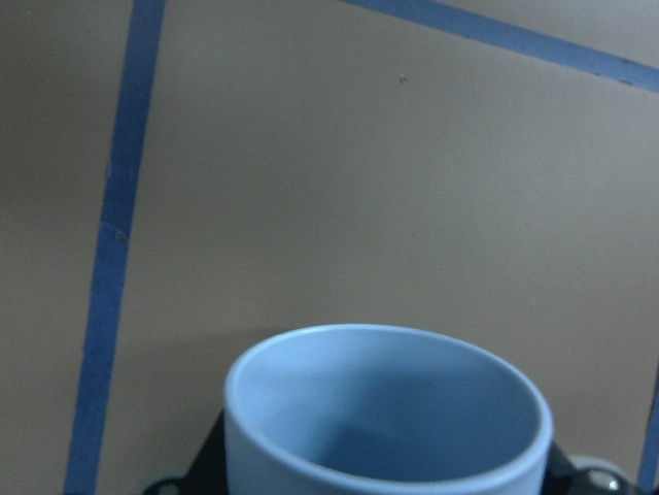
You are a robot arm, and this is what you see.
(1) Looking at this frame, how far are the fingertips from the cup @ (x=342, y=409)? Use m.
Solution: 0.010 meters
